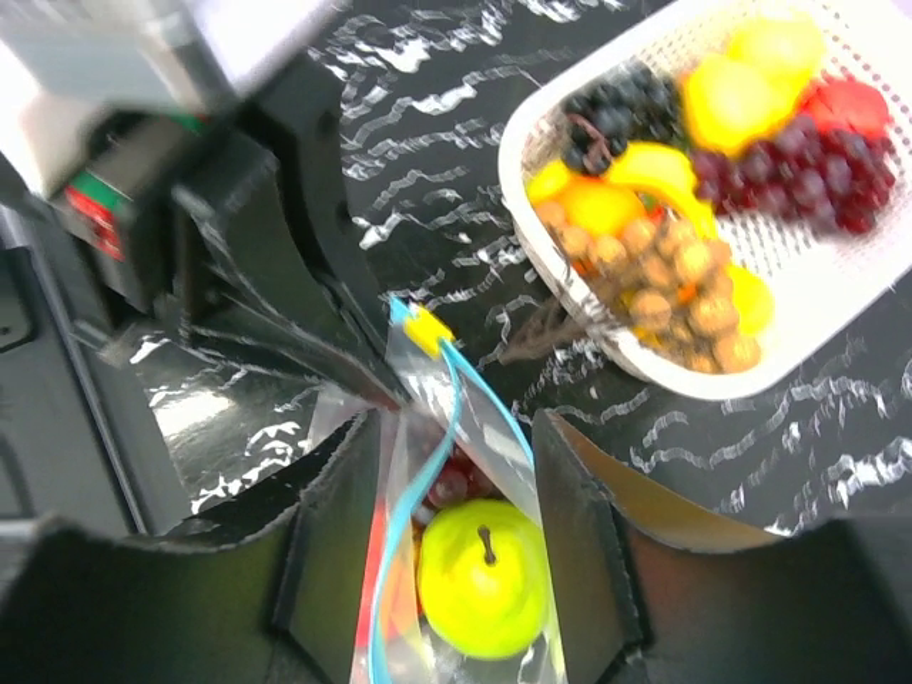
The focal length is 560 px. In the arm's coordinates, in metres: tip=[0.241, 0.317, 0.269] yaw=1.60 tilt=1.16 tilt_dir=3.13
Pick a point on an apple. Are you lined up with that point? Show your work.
Apple: at (482, 566)
Going straight down, the gripper lands at: (444, 438)
Error right in the picture ≈ 0.022 m
Error up in the picture ≈ -0.047 m
Picture right, in the arm's axes = (cos(yaw), sin(yaw)) = (cos(1.60), sin(1.60)) = (-0.029, 1.000)
Picture up, in the arm's axes = (-sin(yaw), cos(yaw)) = (-1.000, -0.029)
Move = error right * picture right + error up * picture up = 0.022 * (-0.029, 1.000) + (-0.047) * (-1.000, -0.029) = (0.046, 0.023) m
Goal = tip + move = (0.241, 0.317) + (0.046, 0.023) = (0.287, 0.340) m
Distance to move = sqrt(0.046^2 + 0.023^2) = 0.051 m
Lined up (within 0.02 m)? 0.051 >= 0.02, so no
